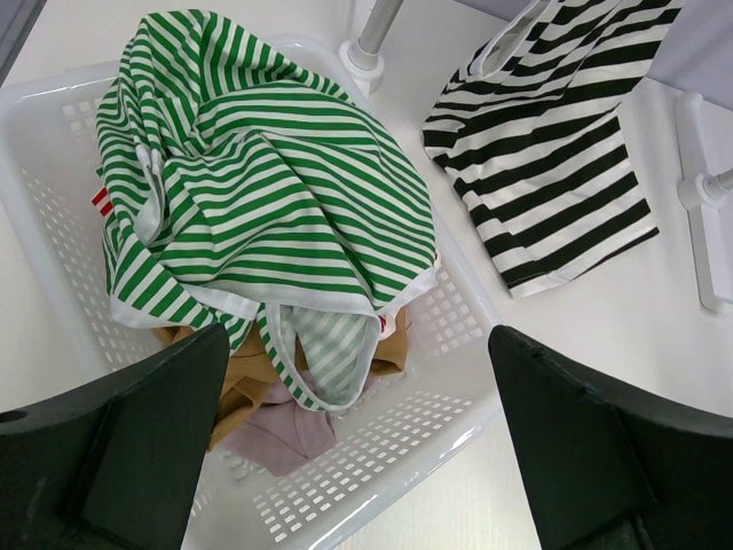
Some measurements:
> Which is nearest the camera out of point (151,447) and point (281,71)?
point (151,447)
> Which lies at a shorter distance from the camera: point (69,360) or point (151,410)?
point (151,410)
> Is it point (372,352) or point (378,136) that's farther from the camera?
point (378,136)
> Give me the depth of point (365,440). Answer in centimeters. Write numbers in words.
thirty-four centimetres
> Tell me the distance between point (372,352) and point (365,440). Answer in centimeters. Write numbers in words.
ten centimetres
